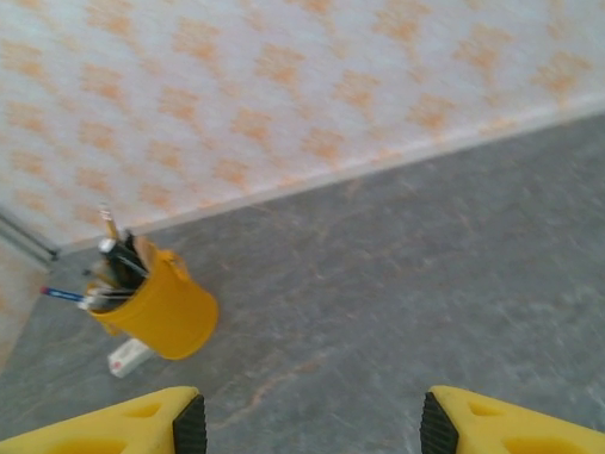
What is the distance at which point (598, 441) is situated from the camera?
2.59 inches

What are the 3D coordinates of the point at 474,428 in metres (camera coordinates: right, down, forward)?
(0.026, 0.031, 0.070)

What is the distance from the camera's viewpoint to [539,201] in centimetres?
46.0

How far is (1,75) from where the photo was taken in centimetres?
58.6

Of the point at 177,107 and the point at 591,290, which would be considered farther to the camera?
the point at 177,107

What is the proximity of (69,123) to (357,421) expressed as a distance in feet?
1.740

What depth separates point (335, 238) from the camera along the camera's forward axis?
0.553 meters

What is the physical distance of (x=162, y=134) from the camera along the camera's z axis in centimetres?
63.3

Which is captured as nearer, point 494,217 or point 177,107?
point 494,217

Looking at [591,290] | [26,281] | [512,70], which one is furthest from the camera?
[26,281]

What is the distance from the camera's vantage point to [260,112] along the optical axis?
1.936 ft

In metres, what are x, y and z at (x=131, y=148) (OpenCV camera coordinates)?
(-0.239, -0.110, 0.658)

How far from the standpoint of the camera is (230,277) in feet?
1.941

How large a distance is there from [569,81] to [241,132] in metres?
0.394

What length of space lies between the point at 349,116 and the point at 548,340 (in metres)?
0.340

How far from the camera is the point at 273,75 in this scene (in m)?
0.547

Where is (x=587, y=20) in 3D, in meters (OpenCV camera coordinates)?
(0.286, -0.207, 0.461)

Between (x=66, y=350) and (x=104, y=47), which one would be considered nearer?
(x=104, y=47)

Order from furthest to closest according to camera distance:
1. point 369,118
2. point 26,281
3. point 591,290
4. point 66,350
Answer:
point 26,281 > point 66,350 > point 369,118 > point 591,290

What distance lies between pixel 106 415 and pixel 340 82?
51.5cm

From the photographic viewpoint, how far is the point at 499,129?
554 mm

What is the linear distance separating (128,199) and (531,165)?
57.9 centimetres

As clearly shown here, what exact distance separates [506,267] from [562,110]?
0.224 metres
